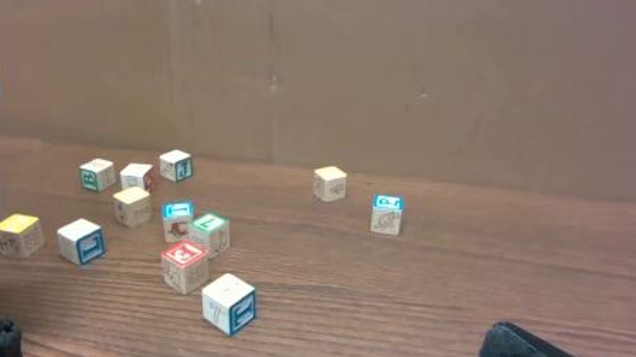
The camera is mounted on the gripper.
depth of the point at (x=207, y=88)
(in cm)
62.7 centimetres
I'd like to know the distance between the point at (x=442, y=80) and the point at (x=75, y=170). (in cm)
49.7 centimetres
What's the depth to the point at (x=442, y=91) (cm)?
57.7 centimetres
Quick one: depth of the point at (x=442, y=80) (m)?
0.572 metres
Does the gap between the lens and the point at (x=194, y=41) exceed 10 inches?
yes
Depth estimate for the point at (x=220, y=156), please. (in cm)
66.7 centimetres
